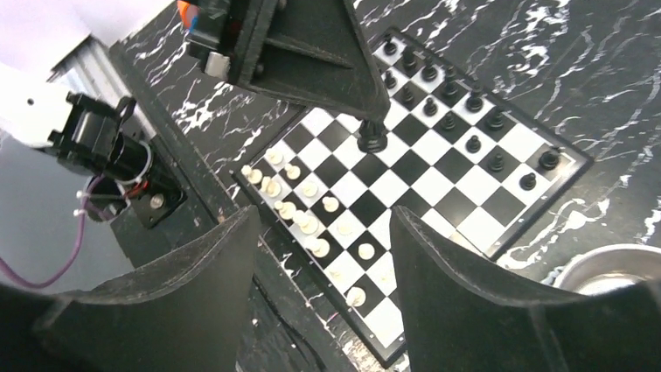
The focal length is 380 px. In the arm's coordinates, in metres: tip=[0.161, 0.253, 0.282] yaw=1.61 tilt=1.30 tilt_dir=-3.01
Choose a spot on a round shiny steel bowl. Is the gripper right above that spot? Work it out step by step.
Round shiny steel bowl: pixel (616, 266)
Going straight down, the gripper lands at: (404, 289)
Error right in the picture ≈ 0.185 m
Error up in the picture ≈ 0.012 m
Picture right, in the arm's axes = (cos(yaw), sin(yaw)) = (cos(1.61), sin(1.61)) = (-0.039, 0.999)
Picture up, in the arm's axes = (-sin(yaw), cos(yaw)) = (-0.999, -0.039)
Move = error right × picture right + error up × picture up = 0.185 × (-0.039, 0.999) + 0.012 × (-0.999, -0.039) = (-0.019, 0.184) m
Target = tip + move = (0.161, 0.253) + (-0.019, 0.184) = (0.142, 0.437) m
Distance to move = √((-0.019)² + 0.184²) = 0.185 m
Lined up (within 0.02 m)? 0.185 ≥ 0.02, so no
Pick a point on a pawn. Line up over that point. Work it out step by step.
Pawn: pixel (431, 107)
Going straight down, the gripper lands at: (404, 289)
Error right in the picture ≈ 0.047 m
Error up in the picture ≈ 0.190 m
Picture right, in the arm's axes = (cos(yaw), sin(yaw)) = (cos(1.61), sin(1.61)) = (-0.039, 0.999)
Picture up, in the arm's axes = (-sin(yaw), cos(yaw)) = (-0.999, -0.039)
Move = error right × picture right + error up × picture up = 0.047 × (-0.039, 0.999) + 0.190 × (-0.999, -0.039) = (-0.192, 0.040) m
Target = tip + move = (0.161, 0.253) + (-0.192, 0.040) = (-0.031, 0.293) m
Distance to move = √((-0.192)² + 0.040²) = 0.196 m
Lined up before moving (within 0.02 m)? 0.196 ≥ 0.02, so no
